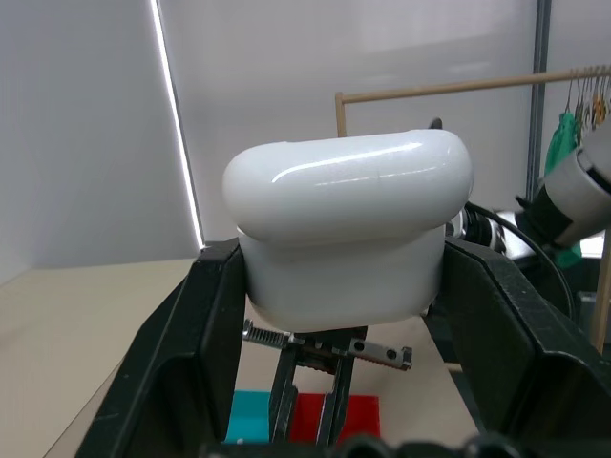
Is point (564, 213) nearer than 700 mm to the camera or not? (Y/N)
Y
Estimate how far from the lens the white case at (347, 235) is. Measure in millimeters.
81 mm
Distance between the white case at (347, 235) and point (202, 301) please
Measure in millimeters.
33 mm
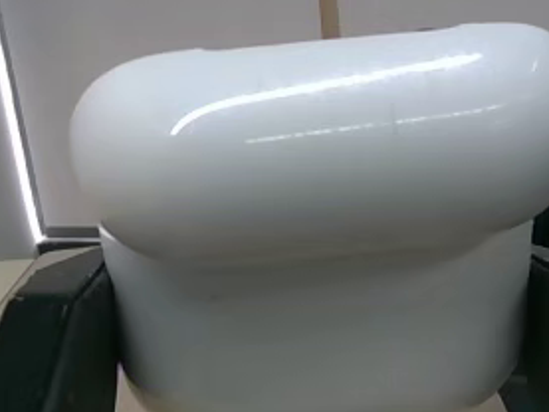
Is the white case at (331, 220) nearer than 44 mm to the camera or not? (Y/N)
N
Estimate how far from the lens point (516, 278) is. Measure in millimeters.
92 mm
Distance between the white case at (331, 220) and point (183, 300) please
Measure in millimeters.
21 mm
